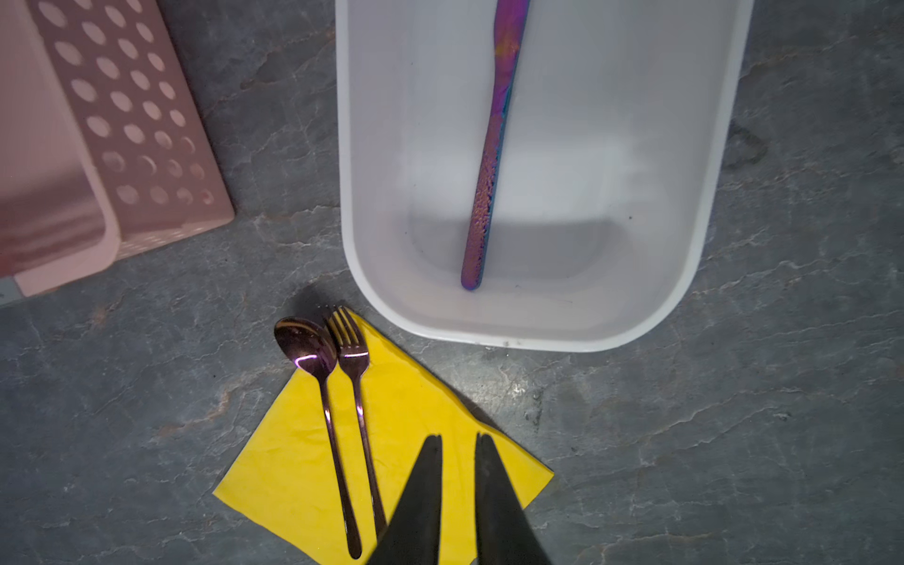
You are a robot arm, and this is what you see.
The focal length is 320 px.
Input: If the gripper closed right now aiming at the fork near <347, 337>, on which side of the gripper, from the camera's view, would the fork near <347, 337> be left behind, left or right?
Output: Left
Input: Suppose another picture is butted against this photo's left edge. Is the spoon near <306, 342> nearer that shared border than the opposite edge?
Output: Yes
